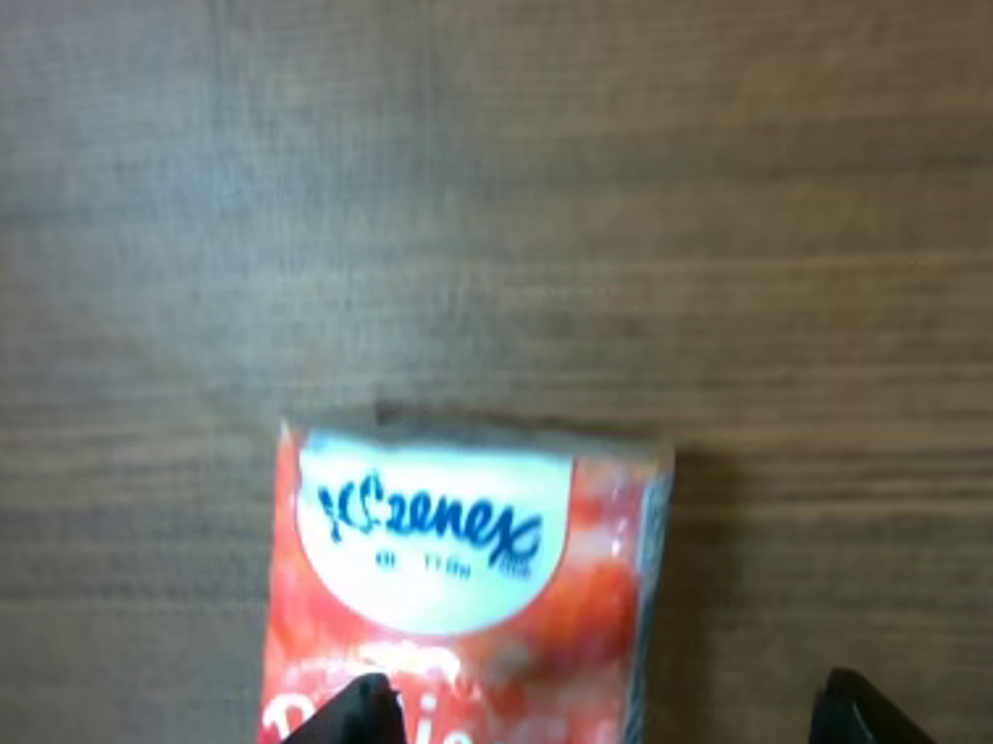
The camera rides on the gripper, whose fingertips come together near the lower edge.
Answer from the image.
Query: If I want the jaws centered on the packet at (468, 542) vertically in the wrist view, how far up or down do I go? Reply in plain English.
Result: A correction of 1.0 cm up.
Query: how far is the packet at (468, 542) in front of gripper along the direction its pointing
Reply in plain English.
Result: That'd be 2.0 cm.
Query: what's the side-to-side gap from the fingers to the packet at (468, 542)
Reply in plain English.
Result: Best guess: 1.8 cm left.
